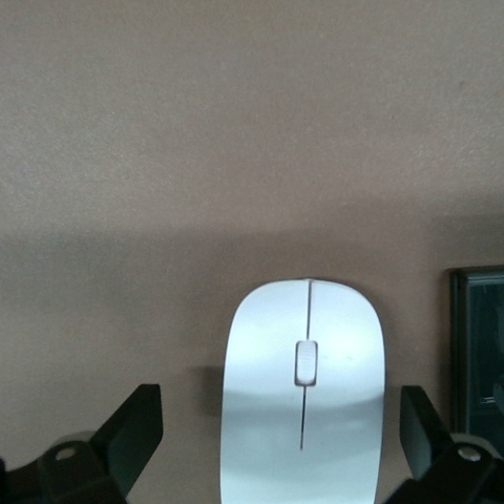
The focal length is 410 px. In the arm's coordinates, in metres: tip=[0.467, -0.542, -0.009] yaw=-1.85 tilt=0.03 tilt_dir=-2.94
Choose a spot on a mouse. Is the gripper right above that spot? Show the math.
Mouse: at (305, 389)
Going straight down, the gripper lands at: (281, 410)
Gap right in the picture ~ 0.010 m
Gap up in the picture ~ 0.020 m
Picture right, in the arm's axes = (cos(yaw), sin(yaw)) = (cos(-1.85), sin(-1.85)) = (-0.276, -0.961)
Picture up, in the arm's axes = (-sin(yaw), cos(yaw)) = (0.961, -0.276)
Move = gap right * picture right + gap up * picture up = 0.010 * (-0.276, -0.961) + 0.020 * (0.961, -0.276) = (0.016, -0.015) m
Goal = tip + move = (0.467, -0.542) + (0.016, -0.015) = (0.483, -0.557) m
Distance to move = sqrt(0.016**2 + (-0.015)**2) = 0.022 m
Lined up (within 0.02 m)? 0.022 >= 0.02, so no
